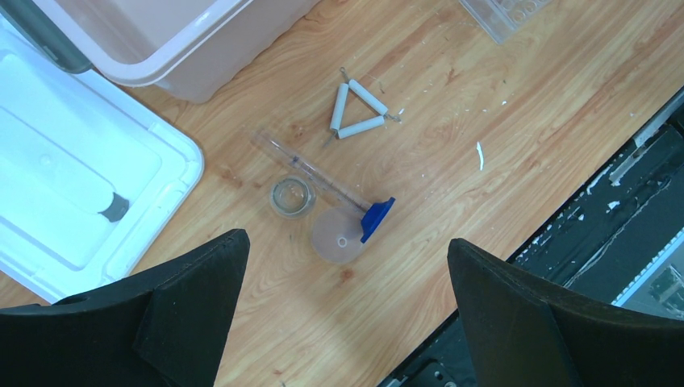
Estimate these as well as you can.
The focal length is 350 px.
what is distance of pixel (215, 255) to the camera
About 4 in
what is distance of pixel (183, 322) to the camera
About 4 in
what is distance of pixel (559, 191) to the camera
About 16 in
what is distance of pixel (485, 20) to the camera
About 16 in
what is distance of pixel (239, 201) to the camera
About 15 in
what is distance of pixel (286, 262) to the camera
About 15 in
